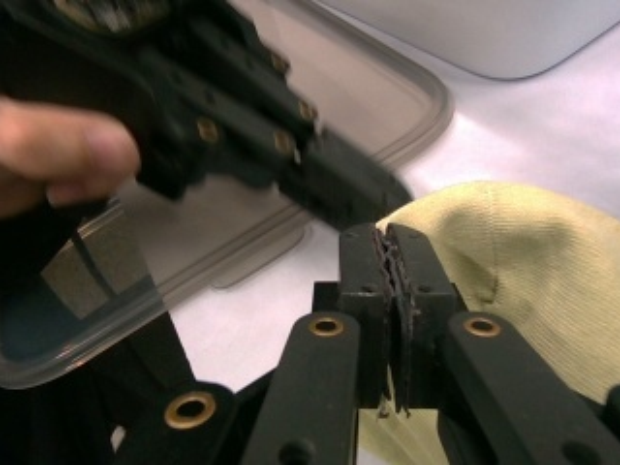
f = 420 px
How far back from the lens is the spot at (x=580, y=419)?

Roughly 47 mm.

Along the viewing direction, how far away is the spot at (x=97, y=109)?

Roughly 114 mm.

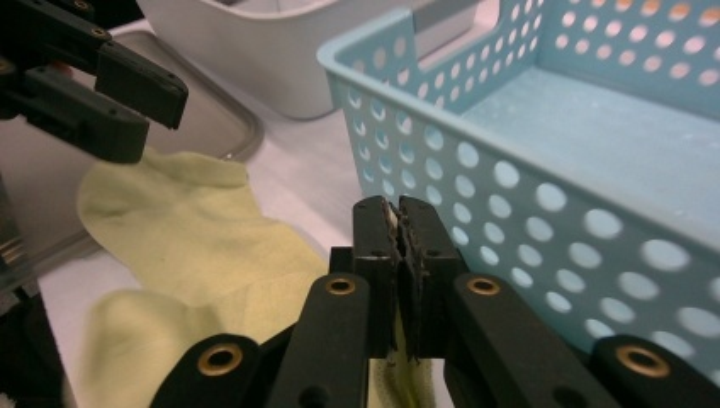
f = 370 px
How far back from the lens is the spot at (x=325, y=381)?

Roughly 47 mm.

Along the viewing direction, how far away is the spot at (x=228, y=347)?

Roughly 57 mm.

